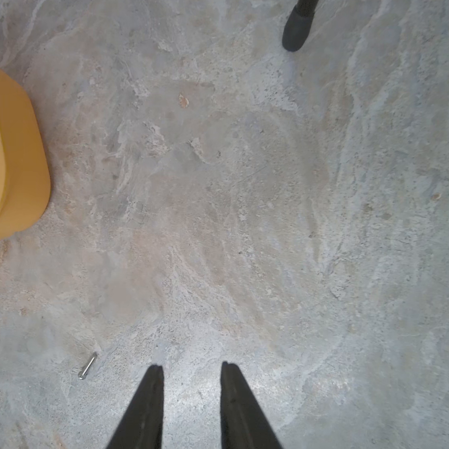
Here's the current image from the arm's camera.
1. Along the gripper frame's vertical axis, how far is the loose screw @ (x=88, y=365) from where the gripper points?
Move the gripper 13.5 centimeters down.
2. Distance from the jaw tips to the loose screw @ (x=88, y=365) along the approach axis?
Approx. 10.5 centimeters.
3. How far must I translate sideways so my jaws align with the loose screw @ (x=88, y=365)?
Just about 9.7 centimeters to the left.
